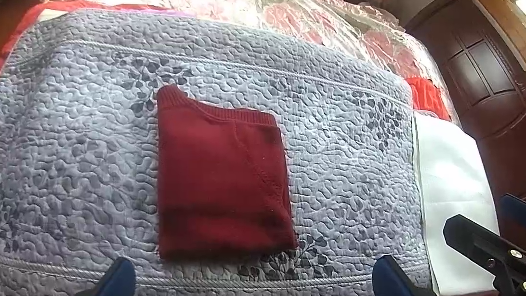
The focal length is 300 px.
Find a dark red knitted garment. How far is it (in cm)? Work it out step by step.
Location: (223, 183)
Opposite edges: (157, 172), (286, 167)
Size in the image = sqrt((286 - 157)^2 + (172 - 167)^2) = 129 px
Physical size: about 24.4 cm
Depth = focal length * physical size / size in the image = 300 * 24.4 / 129 = 56.7 cm
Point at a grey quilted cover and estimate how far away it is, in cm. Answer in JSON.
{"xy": [51, 192], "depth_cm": 41.8}
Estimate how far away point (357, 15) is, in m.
1.380
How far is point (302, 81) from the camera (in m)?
0.713
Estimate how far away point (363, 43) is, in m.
1.297
